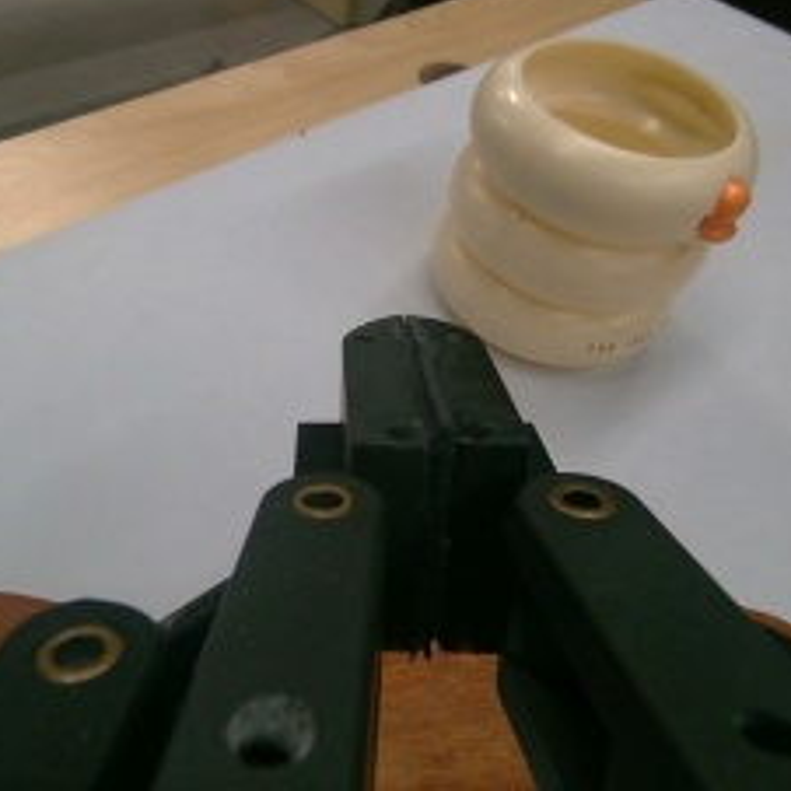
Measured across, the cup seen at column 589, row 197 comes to 10cm.
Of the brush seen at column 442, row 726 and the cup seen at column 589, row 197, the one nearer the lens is the brush.
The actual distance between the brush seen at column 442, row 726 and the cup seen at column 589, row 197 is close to 17cm.
